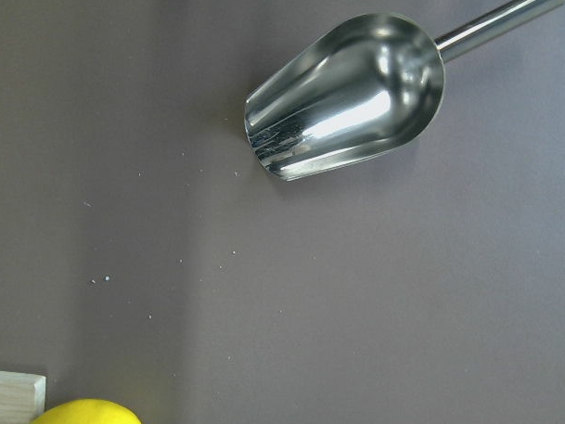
what is distance between the metal scoop located at x=348, y=94 and point x=161, y=131
Answer in cm.
14.7 centimetres
what is distance between point x=378, y=306 and point x=272, y=144
Answer in cm.
15.9 centimetres
what is distance between point x=133, y=59 and point x=507, y=204
Answer in cm.
32.3 centimetres
what is distance between point x=228, y=386 and point x=522, y=364
Answer in cm.
25.0 centimetres
